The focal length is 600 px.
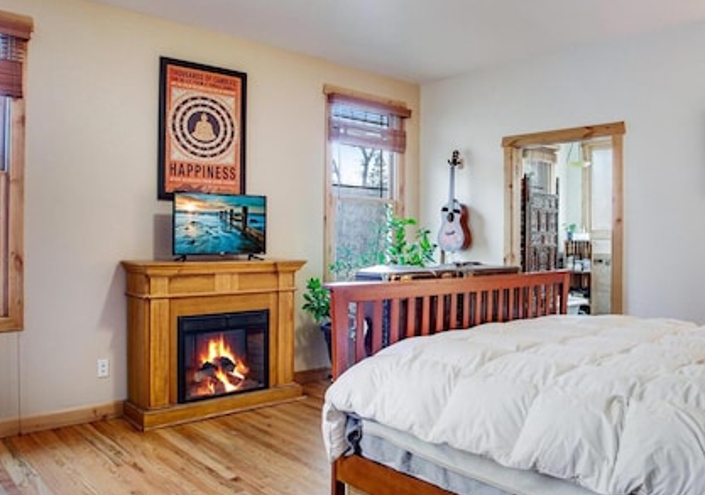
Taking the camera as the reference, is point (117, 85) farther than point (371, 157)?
No

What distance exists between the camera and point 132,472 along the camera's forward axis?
2881mm

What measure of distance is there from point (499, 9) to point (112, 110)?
2526 mm

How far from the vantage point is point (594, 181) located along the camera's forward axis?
24.5 feet

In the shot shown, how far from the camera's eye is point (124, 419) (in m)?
3.73

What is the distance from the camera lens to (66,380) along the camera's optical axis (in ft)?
11.8

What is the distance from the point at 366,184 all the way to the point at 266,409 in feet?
7.37

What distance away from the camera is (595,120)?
446 cm

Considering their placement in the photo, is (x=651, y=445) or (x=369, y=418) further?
(x=369, y=418)

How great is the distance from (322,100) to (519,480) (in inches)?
148

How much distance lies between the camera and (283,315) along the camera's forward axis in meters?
4.21

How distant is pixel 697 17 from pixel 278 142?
2.97 m

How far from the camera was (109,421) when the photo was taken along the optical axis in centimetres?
369

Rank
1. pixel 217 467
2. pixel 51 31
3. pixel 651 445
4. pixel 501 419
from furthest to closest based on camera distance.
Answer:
pixel 51 31
pixel 217 467
pixel 501 419
pixel 651 445

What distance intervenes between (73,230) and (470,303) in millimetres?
2402

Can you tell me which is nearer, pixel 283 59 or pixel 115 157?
pixel 115 157

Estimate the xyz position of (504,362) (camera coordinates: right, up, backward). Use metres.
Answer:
(0.51, -0.38, -1.99)

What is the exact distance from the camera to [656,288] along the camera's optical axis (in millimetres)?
4164

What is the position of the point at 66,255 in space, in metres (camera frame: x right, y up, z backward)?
(-1.72, -0.05, -3.61)

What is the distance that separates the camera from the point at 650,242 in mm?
4205

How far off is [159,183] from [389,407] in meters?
2.61

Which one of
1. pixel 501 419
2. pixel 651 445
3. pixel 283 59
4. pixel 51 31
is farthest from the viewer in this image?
pixel 283 59

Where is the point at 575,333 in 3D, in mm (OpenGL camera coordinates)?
(969, -375, -2601)
